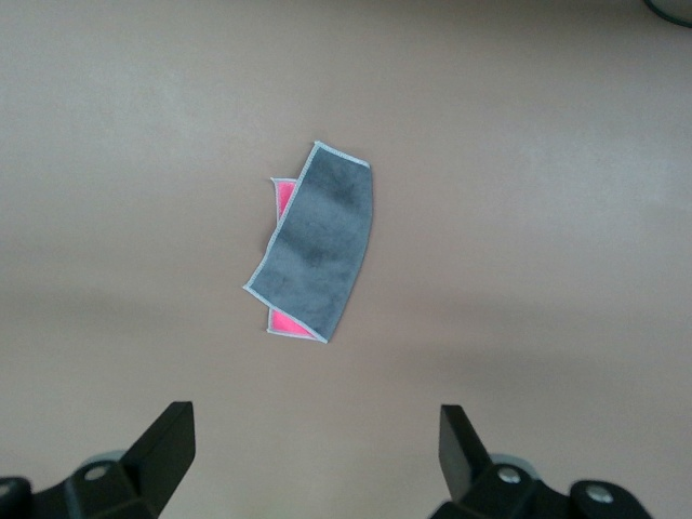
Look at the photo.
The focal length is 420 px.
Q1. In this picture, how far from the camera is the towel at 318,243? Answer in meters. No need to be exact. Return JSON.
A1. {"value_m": 0.57}

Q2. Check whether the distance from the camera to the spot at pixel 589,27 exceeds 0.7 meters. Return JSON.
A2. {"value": false}

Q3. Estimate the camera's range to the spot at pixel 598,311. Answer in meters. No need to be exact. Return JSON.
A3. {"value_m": 0.59}

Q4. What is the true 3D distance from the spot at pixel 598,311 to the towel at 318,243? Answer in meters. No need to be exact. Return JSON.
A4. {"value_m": 0.41}

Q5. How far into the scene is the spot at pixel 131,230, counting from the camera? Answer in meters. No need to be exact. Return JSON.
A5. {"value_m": 0.57}

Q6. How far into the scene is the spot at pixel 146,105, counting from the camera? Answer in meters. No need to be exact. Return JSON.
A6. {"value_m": 0.54}

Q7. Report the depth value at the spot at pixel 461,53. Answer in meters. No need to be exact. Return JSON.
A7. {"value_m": 0.54}

